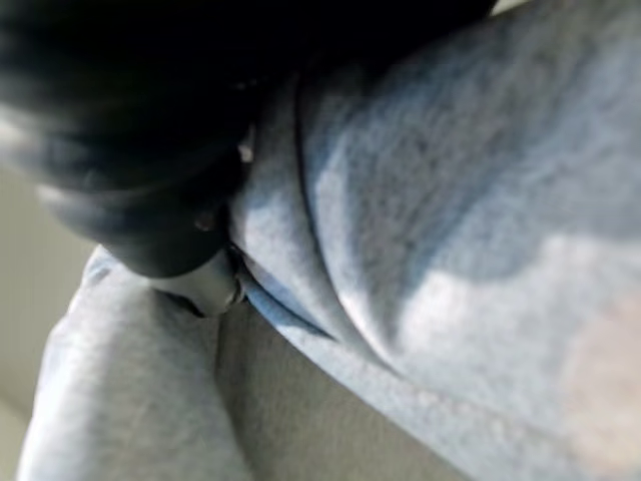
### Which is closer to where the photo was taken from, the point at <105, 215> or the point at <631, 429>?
the point at <631, 429>

